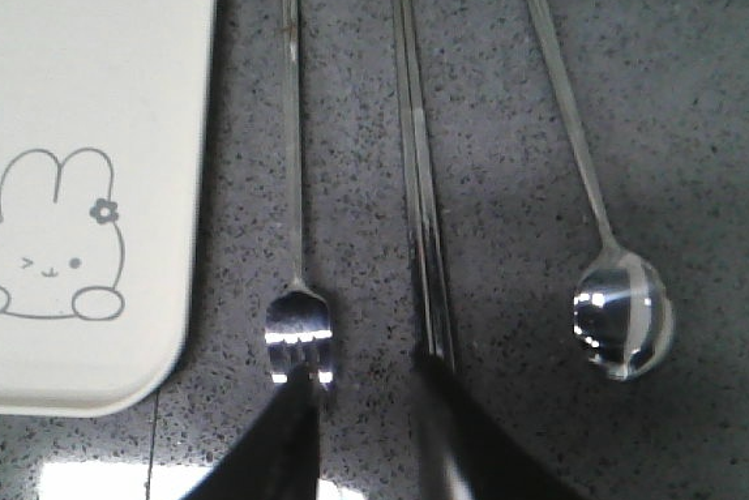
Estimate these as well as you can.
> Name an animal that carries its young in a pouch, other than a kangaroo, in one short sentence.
A wombat carries its young in a pouch.
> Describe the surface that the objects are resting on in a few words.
Dark grey speckled stone-like surface
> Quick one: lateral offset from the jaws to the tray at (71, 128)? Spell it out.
twelve centimetres to the left
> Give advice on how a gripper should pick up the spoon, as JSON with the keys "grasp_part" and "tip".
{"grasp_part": "handle", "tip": "Close the jaws across the thin handle and grip firmly, since smooth metal can slip."}
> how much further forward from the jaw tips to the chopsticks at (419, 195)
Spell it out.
fifteen centimetres
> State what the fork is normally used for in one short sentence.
It is used to spear or lift food when eating.
